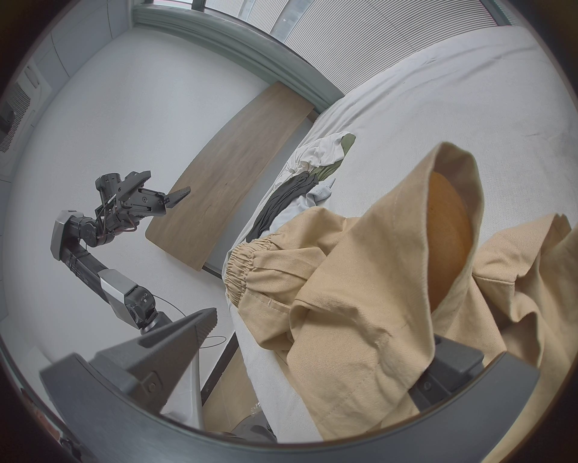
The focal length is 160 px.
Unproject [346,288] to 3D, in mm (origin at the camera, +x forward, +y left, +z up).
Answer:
(92, -37, -35)

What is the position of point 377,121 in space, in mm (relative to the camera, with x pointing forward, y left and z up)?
(322, -237, 294)

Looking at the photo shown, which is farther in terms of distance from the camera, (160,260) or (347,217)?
(160,260)

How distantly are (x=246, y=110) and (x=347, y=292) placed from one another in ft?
4.08

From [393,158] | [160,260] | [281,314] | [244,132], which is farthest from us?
[244,132]

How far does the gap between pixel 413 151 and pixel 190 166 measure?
100.9cm

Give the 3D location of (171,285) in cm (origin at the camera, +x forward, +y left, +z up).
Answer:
(80.5, 72.9, -32.7)

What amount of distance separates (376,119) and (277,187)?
401 millimetres

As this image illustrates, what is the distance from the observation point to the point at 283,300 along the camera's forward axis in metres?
0.13

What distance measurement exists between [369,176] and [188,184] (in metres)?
0.94

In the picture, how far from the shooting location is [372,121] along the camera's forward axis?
34.3cm

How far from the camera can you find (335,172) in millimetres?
372

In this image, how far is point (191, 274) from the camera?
86.2cm

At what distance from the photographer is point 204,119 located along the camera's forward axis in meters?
0.84

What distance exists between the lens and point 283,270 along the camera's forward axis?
133 millimetres

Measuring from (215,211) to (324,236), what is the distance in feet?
2.64

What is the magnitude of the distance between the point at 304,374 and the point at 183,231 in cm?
92.2

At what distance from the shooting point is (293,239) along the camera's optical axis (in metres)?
0.16

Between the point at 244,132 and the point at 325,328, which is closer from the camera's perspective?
the point at 325,328

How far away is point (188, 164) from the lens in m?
0.83

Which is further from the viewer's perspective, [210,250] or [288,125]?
[288,125]

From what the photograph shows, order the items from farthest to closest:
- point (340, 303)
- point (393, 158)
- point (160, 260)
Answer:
point (160, 260), point (393, 158), point (340, 303)

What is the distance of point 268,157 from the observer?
3.144ft
